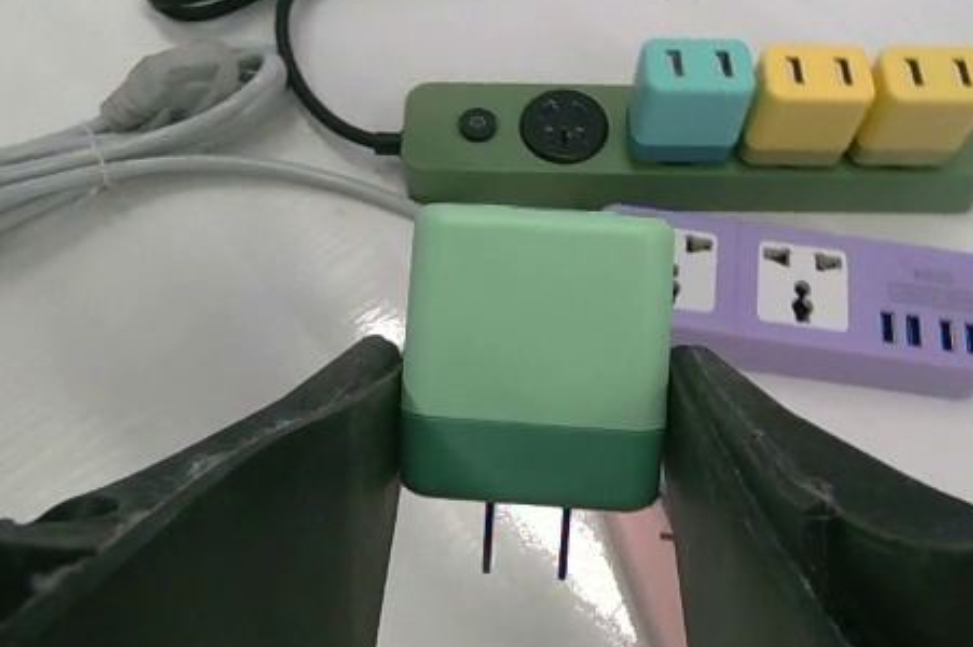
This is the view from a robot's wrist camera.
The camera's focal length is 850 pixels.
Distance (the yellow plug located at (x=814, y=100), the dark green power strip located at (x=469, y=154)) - 0.133 m
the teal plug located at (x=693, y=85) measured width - 0.043 m
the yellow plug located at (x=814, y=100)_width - 0.041 m
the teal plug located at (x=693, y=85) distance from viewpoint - 0.299 m
